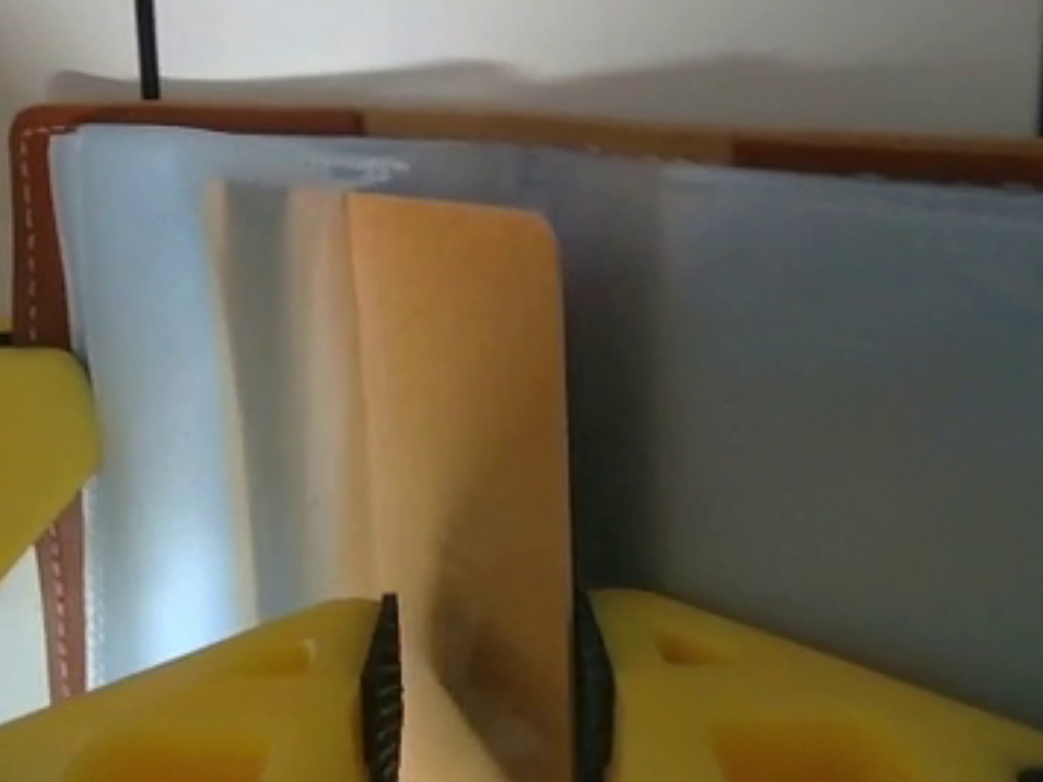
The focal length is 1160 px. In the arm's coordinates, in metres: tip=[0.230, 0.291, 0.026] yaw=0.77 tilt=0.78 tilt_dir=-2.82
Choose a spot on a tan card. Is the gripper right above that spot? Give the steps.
Tan card: at (458, 393)
Where the gripper would land: (502, 647)
Offset right in the picture ≈ -0.005 m
Offset up in the picture ≈ 0.020 m
Picture right, in the arm's axes = (cos(yaw), sin(yaw)) = (cos(0.77), sin(0.77)) = (0.718, 0.696)
Picture up, in the arm's axes = (-sin(yaw), cos(yaw)) = (-0.696, 0.718)
Move = offset right × picture right + offset up × picture up = -0.005 × (0.718, 0.696) + 0.020 × (-0.696, 0.718) = (-0.018, 0.011) m
New position = tip + move = (0.230, 0.291) + (-0.018, 0.011) = (0.212, 0.302) m
Distance to move = √((-0.018)² + 0.011²) = 0.021 m
Lined up (within 0.02 m)? 0.021 ≥ 0.02, so no
